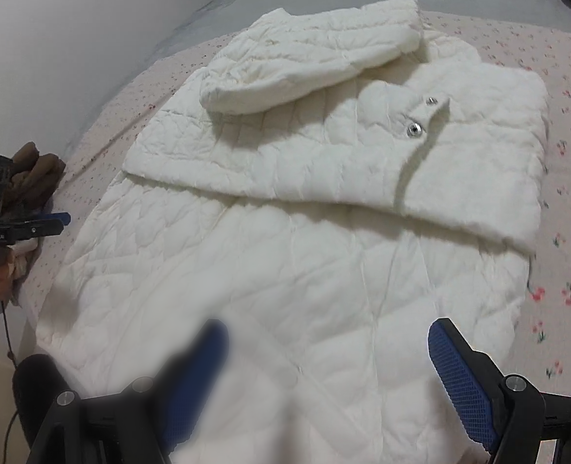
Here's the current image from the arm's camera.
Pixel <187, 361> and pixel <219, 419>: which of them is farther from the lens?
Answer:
Pixel <219, 419>
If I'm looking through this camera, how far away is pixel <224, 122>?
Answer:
30.6 centimeters
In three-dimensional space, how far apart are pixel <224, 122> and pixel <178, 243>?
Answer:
14.2 centimeters
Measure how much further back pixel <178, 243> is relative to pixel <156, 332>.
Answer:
3.3 centimeters
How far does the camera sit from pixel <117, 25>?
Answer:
119.1 centimeters
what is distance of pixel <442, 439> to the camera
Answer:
11.1 centimeters
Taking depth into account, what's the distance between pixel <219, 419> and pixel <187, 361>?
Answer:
11.4 centimeters
